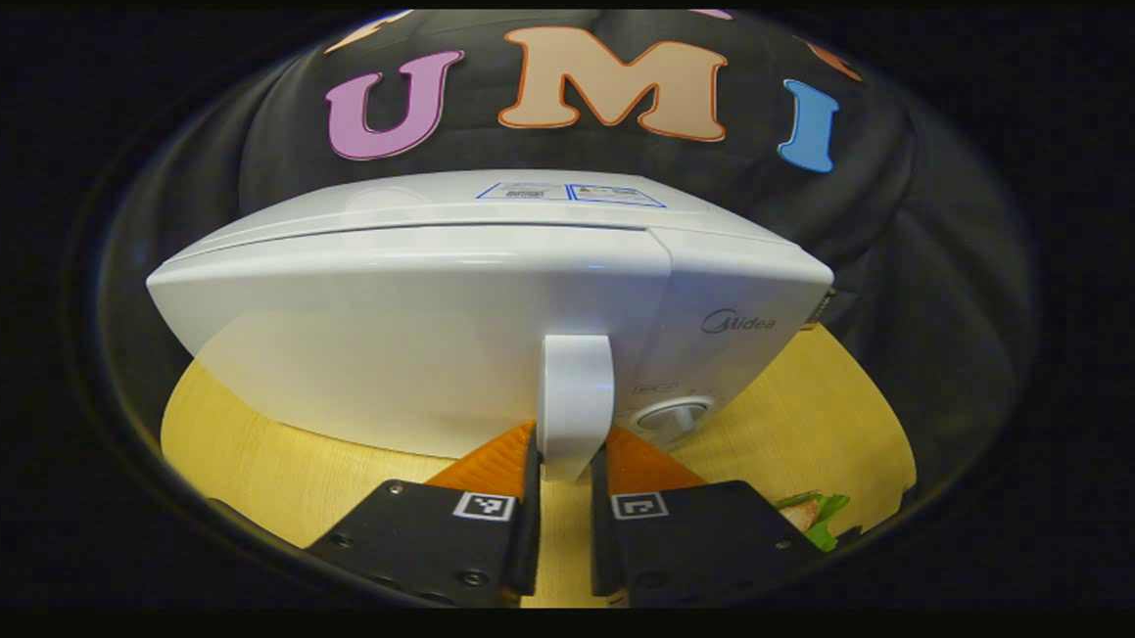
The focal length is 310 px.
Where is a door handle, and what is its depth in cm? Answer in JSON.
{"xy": [575, 402], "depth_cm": 10.0}
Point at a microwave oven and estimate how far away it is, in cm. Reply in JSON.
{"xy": [448, 339], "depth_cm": 11.5}
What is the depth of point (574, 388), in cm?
10.1
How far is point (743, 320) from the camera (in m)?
0.116
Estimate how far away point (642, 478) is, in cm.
9.1
